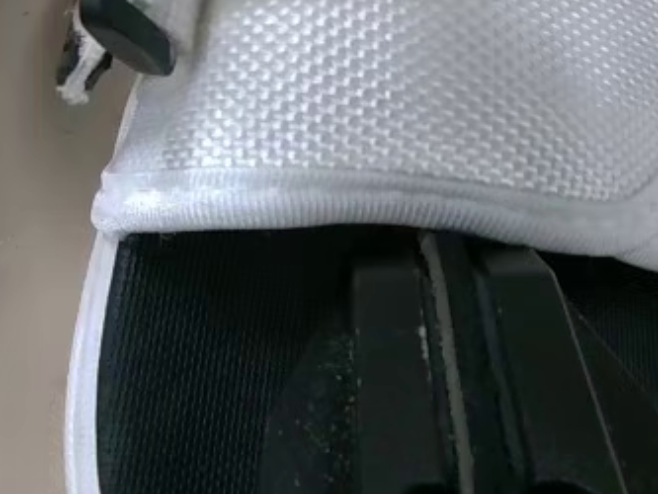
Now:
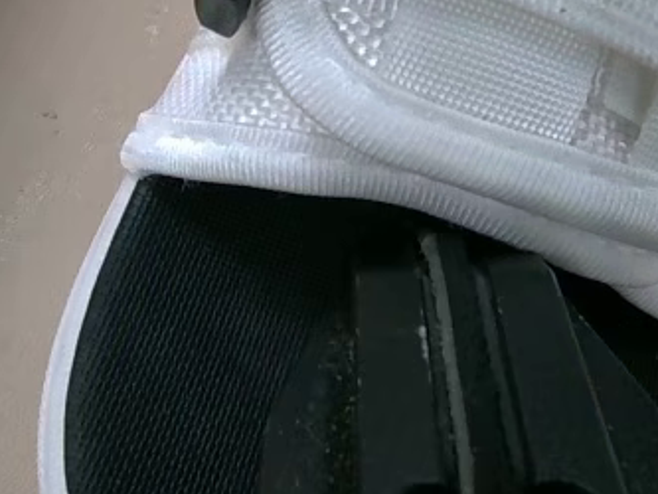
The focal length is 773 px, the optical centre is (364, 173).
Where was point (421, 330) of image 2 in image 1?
on the gripper
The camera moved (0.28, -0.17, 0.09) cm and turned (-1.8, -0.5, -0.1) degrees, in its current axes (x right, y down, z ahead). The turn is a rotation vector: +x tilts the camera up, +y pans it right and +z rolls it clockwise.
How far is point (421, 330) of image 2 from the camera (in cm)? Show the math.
Match in image 1: it moves with the camera, so can't triangulate
Depth by eye ≈ 7.0 cm
